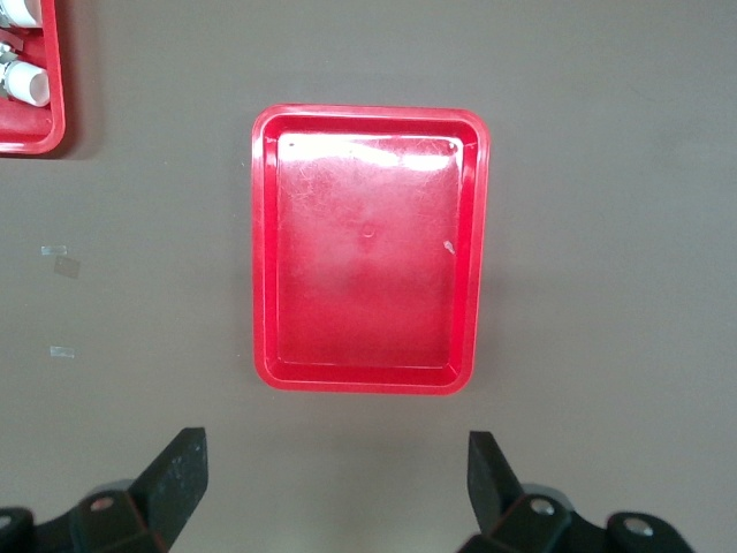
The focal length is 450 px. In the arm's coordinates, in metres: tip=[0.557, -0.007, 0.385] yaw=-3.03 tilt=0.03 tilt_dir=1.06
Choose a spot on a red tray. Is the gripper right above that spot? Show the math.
Red tray: at (369, 265)
Spot straight below the gripper: (365, 281)
Error right in the picture ≈ 0.004 m
Error up in the picture ≈ 0.021 m
Picture right, in the arm's axes = (cos(yaw), sin(yaw)) = (cos(-3.03), sin(-3.03)) = (-0.994, -0.111)
Picture up, in the arm's axes = (-sin(yaw), cos(yaw)) = (0.111, -0.994)
Move = error right × picture right + error up × picture up = 0.004 × (-0.994, -0.111) + 0.021 × (0.111, -0.994) = (-0.002, -0.021) m
Goal = tip + move = (0.557, -0.007) + (-0.002, -0.021) = (0.555, -0.028) m
Distance to move = √((-0.002)² + (-0.021)²) = 0.021 m
Lined up (within 0.02 m)? 0.021 ≥ 0.02, so no
